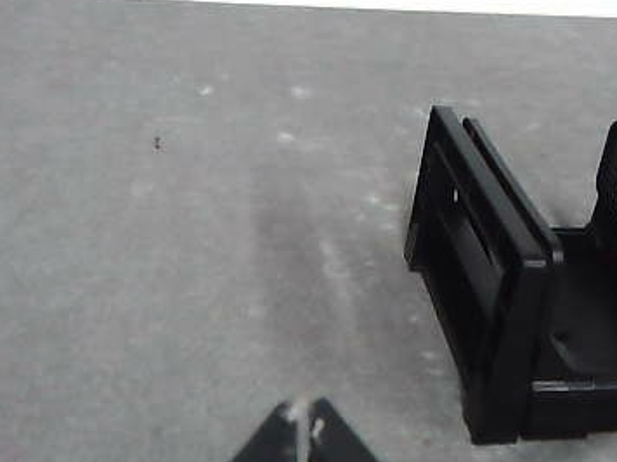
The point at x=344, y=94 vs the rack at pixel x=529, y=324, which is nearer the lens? The rack at pixel x=529, y=324
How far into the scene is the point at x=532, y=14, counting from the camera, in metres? 0.742 metres
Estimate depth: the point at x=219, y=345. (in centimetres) 31.6 centimetres
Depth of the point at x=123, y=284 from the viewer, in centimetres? 34.5 centimetres
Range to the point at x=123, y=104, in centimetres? 50.9 centimetres
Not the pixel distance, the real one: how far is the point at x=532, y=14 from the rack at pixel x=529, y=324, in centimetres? 55.9 centimetres
